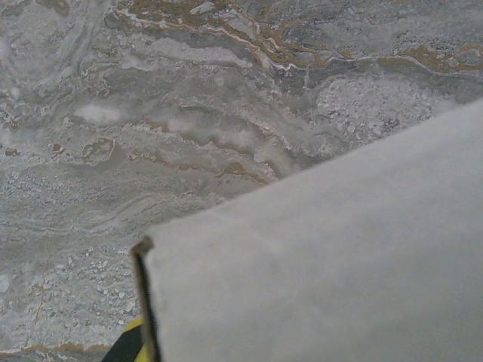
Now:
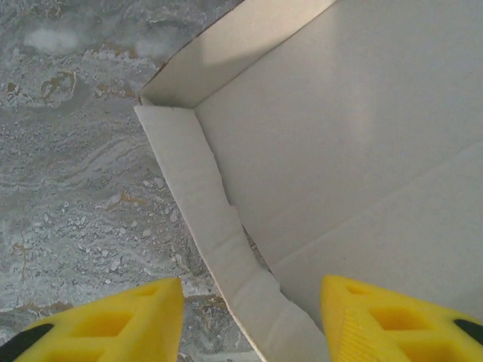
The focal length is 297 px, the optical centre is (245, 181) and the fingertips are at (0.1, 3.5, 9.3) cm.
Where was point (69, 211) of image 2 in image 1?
[92, 255]
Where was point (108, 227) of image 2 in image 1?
[127, 271]
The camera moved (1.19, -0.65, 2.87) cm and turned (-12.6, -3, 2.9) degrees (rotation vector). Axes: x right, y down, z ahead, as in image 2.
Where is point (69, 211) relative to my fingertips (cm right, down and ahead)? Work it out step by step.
Match in image 1: (92, 255)
Lens distortion: small
Without the rotation = (92, 255) rotated by (12.6, 3, -2.9) degrees = (118, 194)
Parallax in x = 118 - 69 = 49 px
Pixels from centre = 118 - 245 = -127 px
Depth = (focal length * move right - pixels from centre * move ahead) / parallax = (297 * 1.19 - (-127) * 2.87) / 49 = (353.43 - (-364.49)) / 49 = 717.92 / 49 = 14.7 cm
Right of the camera ~ -8.9 cm
Down from the camera ~ 1.5 cm
From the fingertips = (right, down, depth) - fingertips = (-8.9, 1.5, 14.7) - (0.1, 3.5, 9.3) = (-9.0, -2.0, 5.4) cm
Between the fingers? no
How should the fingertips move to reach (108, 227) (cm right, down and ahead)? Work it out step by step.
Match in image 1: (127, 271)
Lens distortion: small
Without the rotation = (127, 271) rotated by (12.6, 3, -2.9) degrees = (152, 207)
Parallax in x = 152 - 108 = 44 px
Pixels from centre = 152 - 245 = -93 px
Depth = (focal length * move right - pixels from centre * move ahead) / parallax = (297 * 1.19 - (-93) * 2.87) / 44 = (353.43 - (-266.91)) / 44 = 620.34 / 44 = 14.1 cm
Right of the camera = (x - centre x) * depth / focal length = (108 - 245) * 14.1 / 297 = -6.5 cm
Down from the camera = (y - centre y) * depth / focal length = (227 - 181) * 14.1 / 297 = 2.2 cm
From the fingertips = (right, down, depth) - fingertips = (-6.5, 2.2, 14.1) - (0.1, 3.5, 9.3) = (-6.6, -1.3, 4.8) cm
Between the fingers? no
